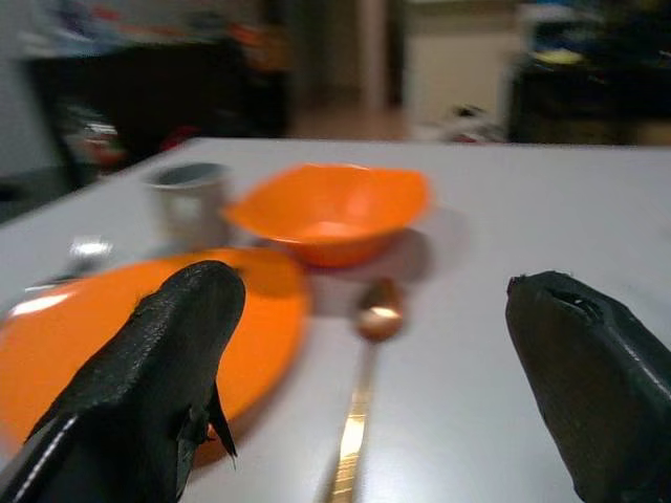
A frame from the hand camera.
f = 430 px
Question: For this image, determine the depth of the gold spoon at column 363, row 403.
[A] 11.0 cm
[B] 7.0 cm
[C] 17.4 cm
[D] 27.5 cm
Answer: [D]

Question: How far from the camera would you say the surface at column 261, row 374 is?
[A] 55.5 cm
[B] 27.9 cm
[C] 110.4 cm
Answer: [B]

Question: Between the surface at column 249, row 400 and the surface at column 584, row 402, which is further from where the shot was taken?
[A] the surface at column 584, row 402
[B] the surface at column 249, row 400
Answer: [B]

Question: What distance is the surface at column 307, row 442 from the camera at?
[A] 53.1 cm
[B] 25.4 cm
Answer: [B]

